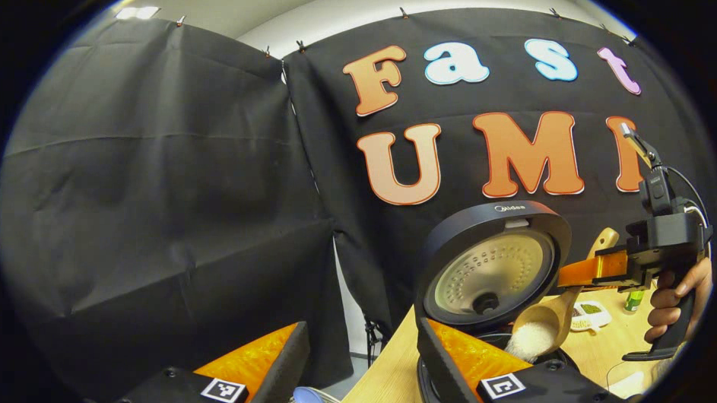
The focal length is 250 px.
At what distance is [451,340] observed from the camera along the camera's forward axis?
0.101 metres

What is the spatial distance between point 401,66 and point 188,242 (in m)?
0.981

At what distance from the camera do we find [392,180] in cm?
92.0

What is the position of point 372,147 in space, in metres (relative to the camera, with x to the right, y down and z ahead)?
(0.057, -0.239, 0.933)

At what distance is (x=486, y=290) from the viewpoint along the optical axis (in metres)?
0.305

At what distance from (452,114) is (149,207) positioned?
0.941 m

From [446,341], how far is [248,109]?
0.963m

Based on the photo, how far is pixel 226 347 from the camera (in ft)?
1.581

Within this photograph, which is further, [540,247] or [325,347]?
[325,347]

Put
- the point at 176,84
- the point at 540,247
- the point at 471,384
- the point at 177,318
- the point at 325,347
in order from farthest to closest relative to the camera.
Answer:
the point at 325,347 → the point at 176,84 → the point at 177,318 → the point at 540,247 → the point at 471,384

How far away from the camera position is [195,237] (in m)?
0.510

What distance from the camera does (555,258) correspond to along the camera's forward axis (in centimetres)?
25.5

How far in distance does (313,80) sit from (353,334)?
1.535 meters

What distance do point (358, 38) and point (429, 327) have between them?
3.944 ft

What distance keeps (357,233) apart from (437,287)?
0.774 m

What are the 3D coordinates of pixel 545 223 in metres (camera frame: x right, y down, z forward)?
(0.220, 0.024, 0.223)

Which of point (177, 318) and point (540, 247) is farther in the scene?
point (177, 318)

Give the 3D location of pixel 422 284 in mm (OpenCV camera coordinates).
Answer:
(78, 111, 269)

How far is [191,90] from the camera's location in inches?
21.92

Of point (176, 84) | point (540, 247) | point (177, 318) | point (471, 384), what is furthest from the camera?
point (176, 84)

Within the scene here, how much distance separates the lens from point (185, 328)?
39.3 cm

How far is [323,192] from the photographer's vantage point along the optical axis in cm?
106.7

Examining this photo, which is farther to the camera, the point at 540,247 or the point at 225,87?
the point at 225,87
